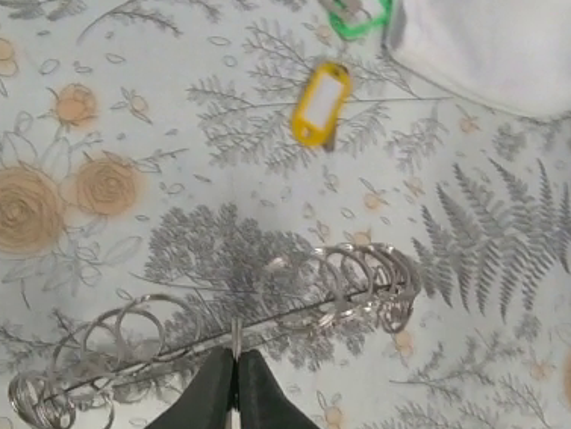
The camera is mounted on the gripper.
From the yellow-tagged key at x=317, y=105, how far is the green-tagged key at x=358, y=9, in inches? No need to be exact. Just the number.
3

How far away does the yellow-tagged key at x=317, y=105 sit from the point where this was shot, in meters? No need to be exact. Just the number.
0.32

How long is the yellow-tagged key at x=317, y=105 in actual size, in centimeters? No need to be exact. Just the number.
5

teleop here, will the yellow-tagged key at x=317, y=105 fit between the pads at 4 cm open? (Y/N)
Y

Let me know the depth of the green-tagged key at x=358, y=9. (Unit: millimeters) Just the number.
332

